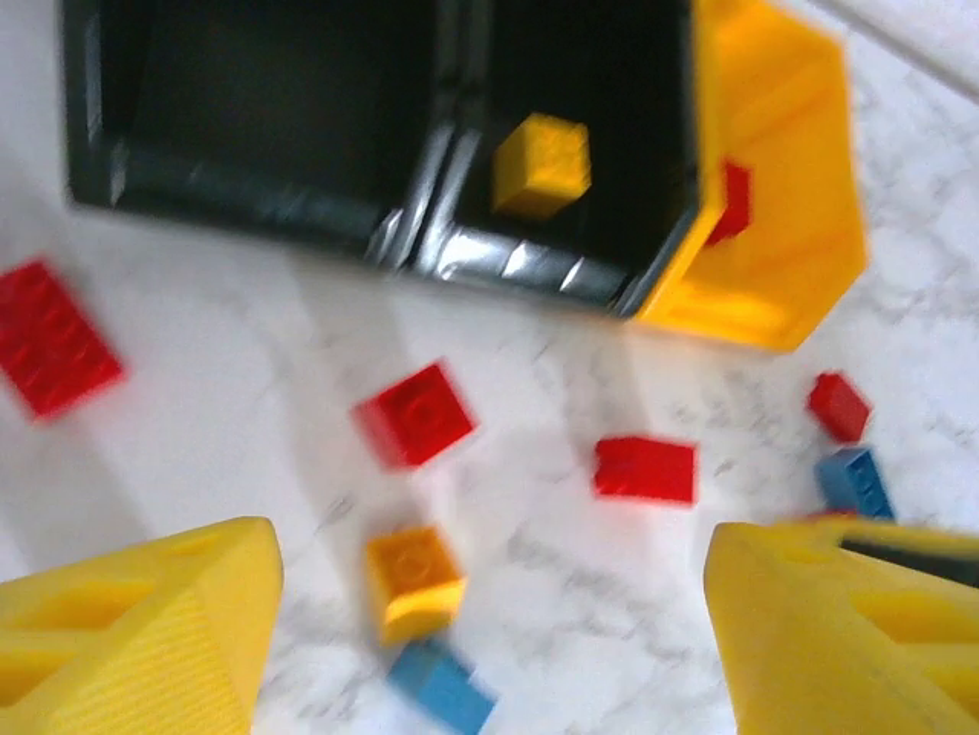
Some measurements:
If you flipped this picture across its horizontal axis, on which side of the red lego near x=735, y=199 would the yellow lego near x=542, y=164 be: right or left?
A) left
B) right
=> A) left
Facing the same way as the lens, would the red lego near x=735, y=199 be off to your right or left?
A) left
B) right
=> B) right
